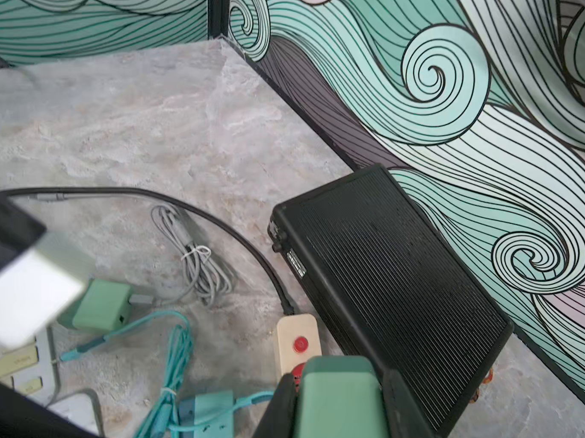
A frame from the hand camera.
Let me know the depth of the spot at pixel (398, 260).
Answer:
36 centimeters
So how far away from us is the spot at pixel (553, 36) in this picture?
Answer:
28 centimeters
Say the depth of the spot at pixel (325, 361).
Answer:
10 centimeters
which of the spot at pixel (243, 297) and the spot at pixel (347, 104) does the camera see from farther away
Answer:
the spot at pixel (347, 104)
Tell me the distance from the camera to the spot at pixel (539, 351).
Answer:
43 centimeters
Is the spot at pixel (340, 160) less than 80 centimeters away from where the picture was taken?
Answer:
yep
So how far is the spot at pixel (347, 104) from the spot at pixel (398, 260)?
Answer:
29 centimeters
